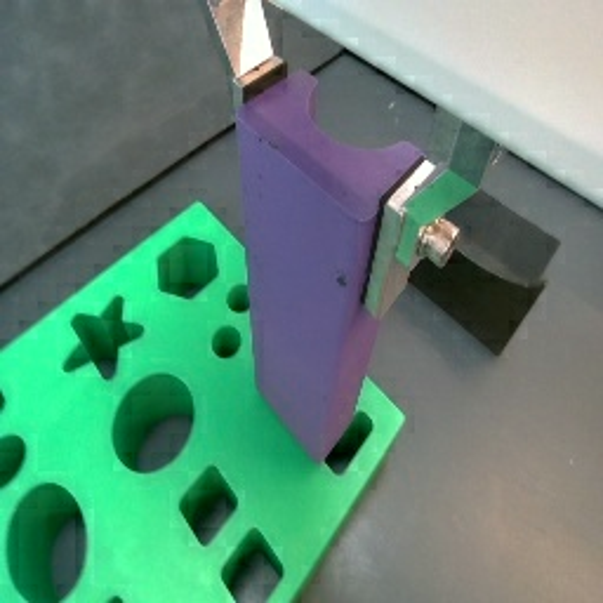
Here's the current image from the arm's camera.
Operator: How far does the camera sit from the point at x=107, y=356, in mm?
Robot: Roughly 302 mm
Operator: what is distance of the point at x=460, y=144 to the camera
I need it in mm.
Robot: Roughly 91 mm
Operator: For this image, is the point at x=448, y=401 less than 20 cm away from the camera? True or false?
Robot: False
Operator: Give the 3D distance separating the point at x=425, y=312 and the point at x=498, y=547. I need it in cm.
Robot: Roughly 15.4 cm
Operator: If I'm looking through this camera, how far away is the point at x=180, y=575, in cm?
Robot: Roughly 19.6 cm
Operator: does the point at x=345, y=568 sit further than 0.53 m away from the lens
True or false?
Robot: False
